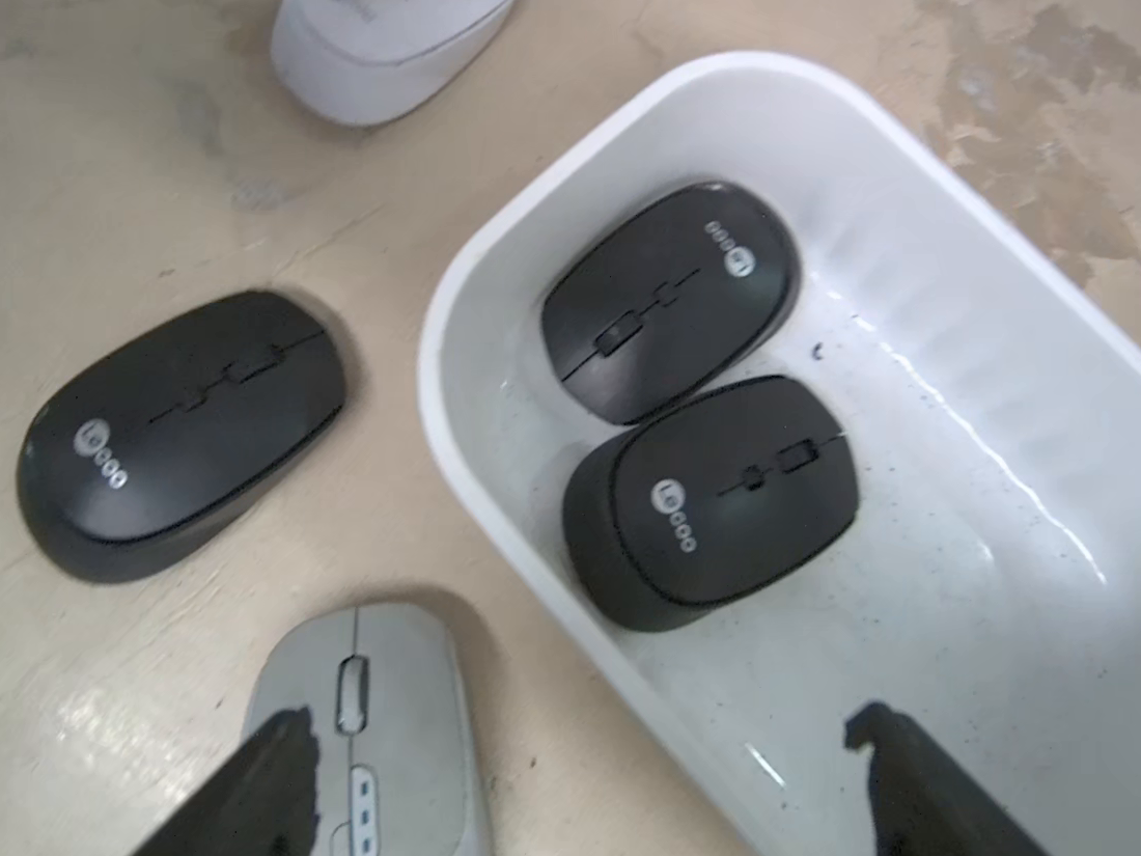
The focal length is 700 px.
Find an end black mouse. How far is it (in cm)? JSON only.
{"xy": [158, 442], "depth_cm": 20.3}
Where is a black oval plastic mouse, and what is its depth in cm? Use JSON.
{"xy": [676, 296], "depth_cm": 23.3}
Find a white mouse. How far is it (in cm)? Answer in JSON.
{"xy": [399, 1], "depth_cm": 25.6}
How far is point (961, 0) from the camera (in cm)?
32.7
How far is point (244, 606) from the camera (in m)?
0.222
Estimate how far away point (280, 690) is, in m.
0.193
